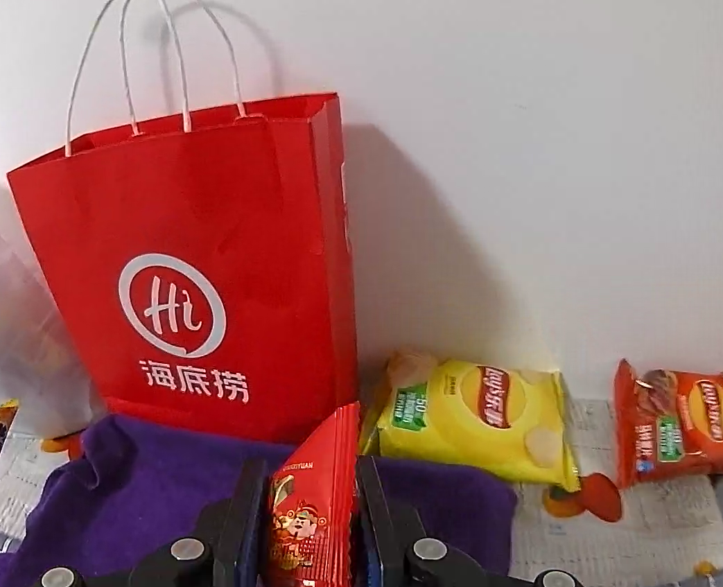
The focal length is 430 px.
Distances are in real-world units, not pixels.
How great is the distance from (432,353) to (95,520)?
33.6 cm

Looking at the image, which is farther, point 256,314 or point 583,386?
point 583,386

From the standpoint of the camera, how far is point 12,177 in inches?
8.46

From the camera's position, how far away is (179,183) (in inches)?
8.40

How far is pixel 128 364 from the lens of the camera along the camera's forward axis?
11.89 inches

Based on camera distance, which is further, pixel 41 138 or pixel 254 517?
pixel 41 138

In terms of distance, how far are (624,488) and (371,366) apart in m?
0.274

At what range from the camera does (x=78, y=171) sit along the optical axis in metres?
0.213

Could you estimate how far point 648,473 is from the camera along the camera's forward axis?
29.8 centimetres

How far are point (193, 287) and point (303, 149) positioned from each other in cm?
11.6

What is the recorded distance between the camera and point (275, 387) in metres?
0.285

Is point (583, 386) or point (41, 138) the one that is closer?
point (41, 138)

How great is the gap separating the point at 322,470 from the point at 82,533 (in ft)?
0.983

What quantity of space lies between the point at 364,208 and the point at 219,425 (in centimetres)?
20.8

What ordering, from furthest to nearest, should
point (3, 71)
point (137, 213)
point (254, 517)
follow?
point (3, 71)
point (137, 213)
point (254, 517)

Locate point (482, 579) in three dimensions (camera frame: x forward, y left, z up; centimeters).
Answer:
(6.3, -2.4, -5.0)

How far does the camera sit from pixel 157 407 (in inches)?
12.76

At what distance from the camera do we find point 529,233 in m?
0.330

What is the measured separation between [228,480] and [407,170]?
28.4 cm

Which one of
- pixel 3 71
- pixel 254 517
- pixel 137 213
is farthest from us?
pixel 3 71

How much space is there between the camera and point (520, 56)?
0.258m

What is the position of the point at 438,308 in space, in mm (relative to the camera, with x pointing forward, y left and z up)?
(373, -68, -12)

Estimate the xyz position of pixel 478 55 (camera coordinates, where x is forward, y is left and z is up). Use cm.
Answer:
(26.3, -8.6, 17.1)
